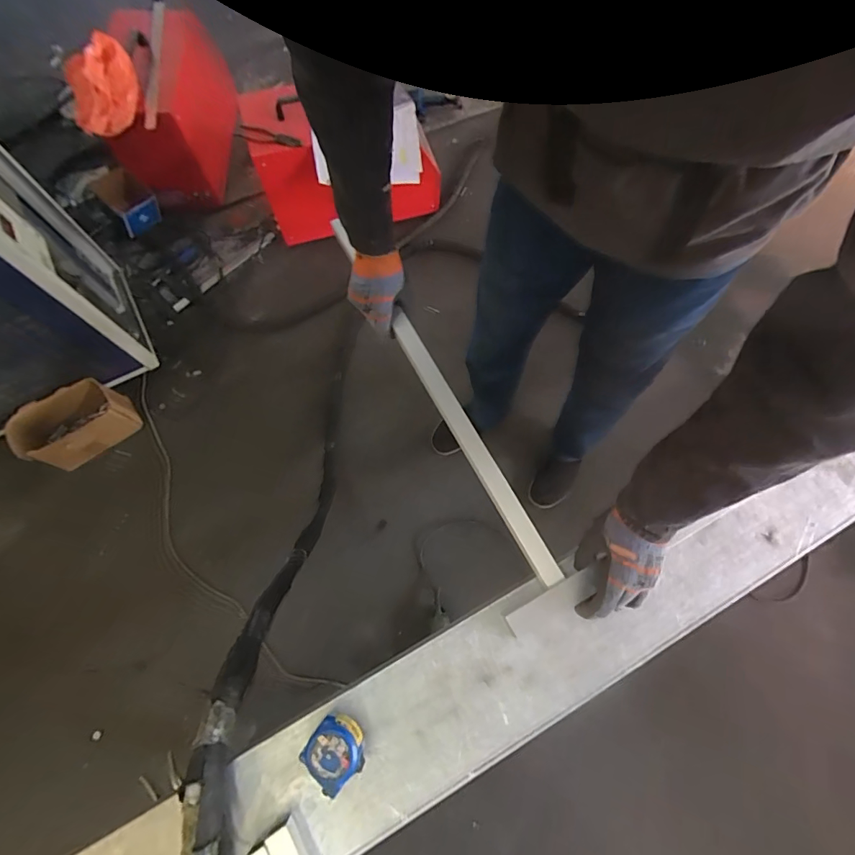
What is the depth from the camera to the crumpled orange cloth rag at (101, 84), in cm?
119.4
